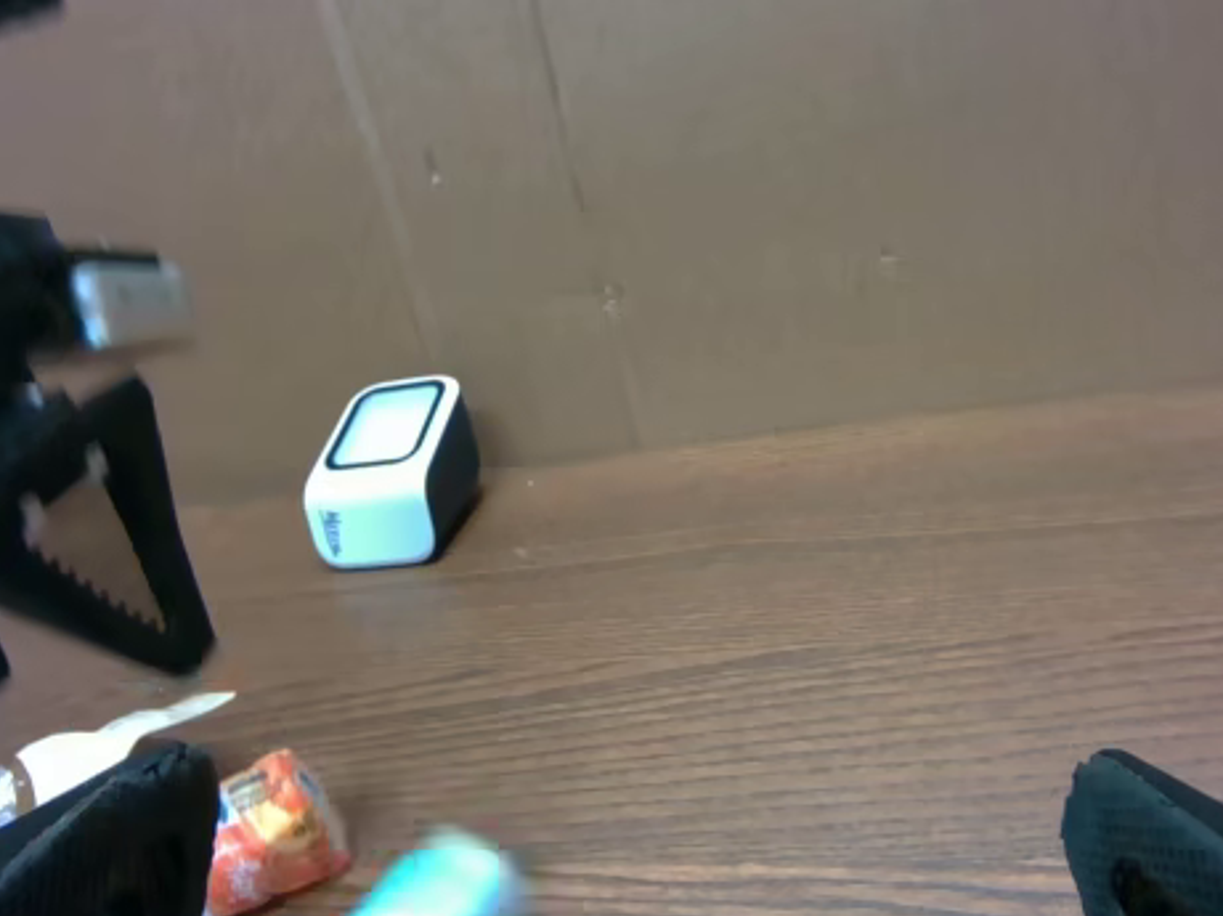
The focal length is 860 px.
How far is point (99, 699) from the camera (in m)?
0.494
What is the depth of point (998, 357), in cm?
59.0
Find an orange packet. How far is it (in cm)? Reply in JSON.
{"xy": [282, 848], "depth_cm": 31.3}
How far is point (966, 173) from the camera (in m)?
0.541
